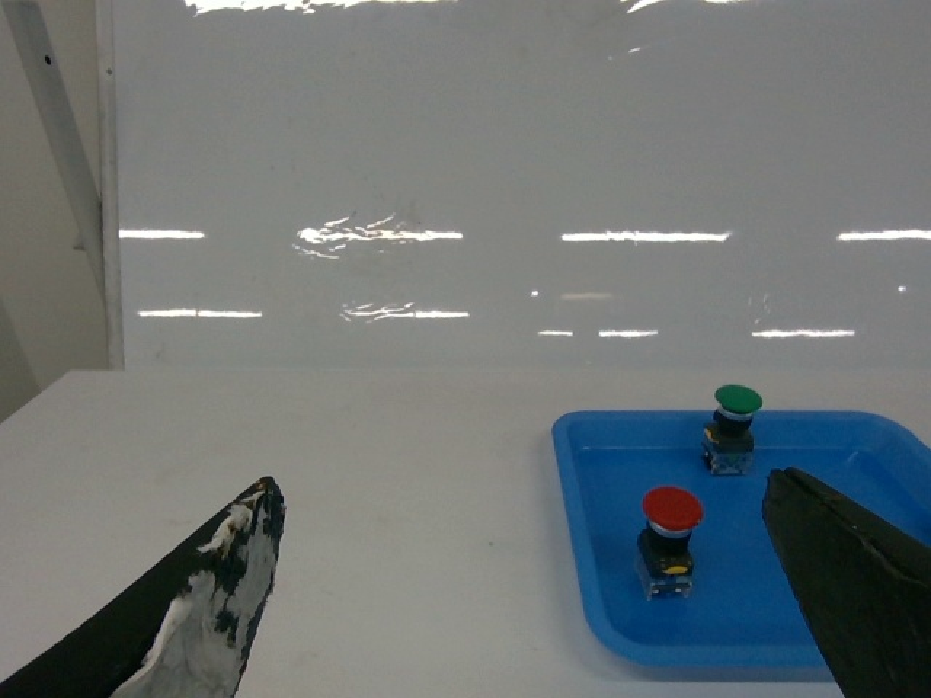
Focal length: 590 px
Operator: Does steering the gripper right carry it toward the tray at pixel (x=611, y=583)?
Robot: yes
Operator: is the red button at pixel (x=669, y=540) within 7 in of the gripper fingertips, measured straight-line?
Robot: no
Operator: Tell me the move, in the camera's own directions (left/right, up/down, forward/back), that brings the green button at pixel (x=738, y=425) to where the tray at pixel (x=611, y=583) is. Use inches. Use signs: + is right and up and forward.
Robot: (-4.9, -4.0, -3.1)
